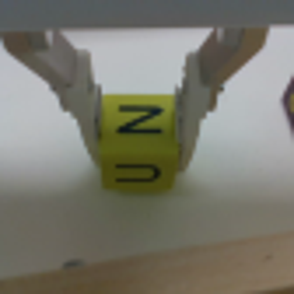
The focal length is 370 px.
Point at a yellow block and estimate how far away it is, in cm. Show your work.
Position in the image: (138, 145)
Opposite edges: (99, 143), (176, 143)
Apparent size = 176 - 99 = 77 px
Actual size ≈ 3.8 cm
Distance = focal length * actual size / apparent size = 370 * 3.8 / 77 = 18.3 cm
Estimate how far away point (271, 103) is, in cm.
23.1
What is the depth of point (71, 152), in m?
0.202
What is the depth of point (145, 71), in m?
0.238
